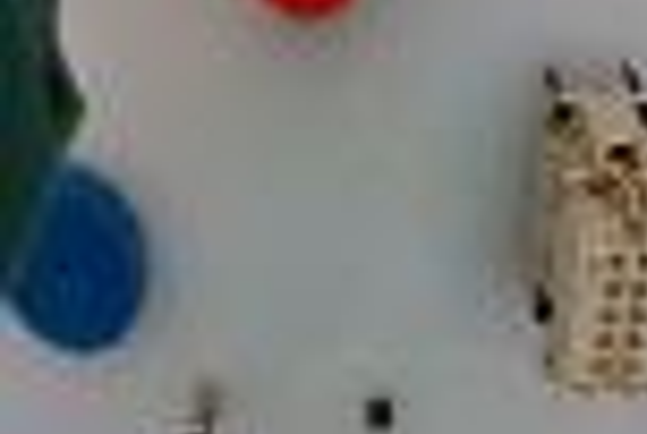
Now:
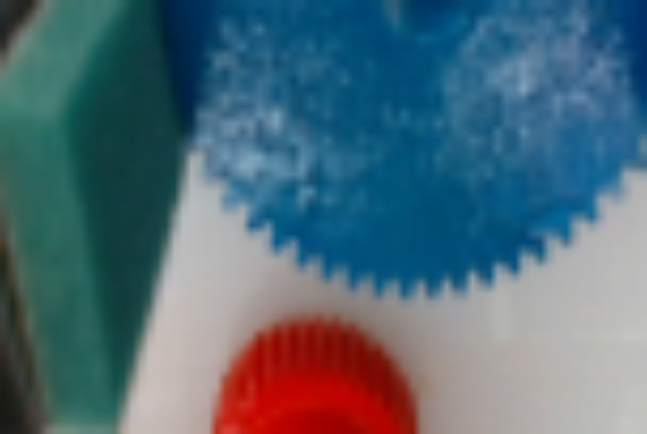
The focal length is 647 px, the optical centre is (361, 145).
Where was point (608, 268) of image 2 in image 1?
out of view
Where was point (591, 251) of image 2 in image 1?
out of view
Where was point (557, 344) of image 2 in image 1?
out of view
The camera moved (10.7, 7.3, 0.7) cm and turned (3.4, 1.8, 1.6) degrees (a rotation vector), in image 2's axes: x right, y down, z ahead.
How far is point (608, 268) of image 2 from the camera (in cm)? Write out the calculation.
Match in image 1: out of view, so can't triangulate
Depth ≈ 27.5 cm
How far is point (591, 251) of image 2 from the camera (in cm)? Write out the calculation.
Match in image 1: out of view, so can't triangulate
Depth ≈ 27.1 cm
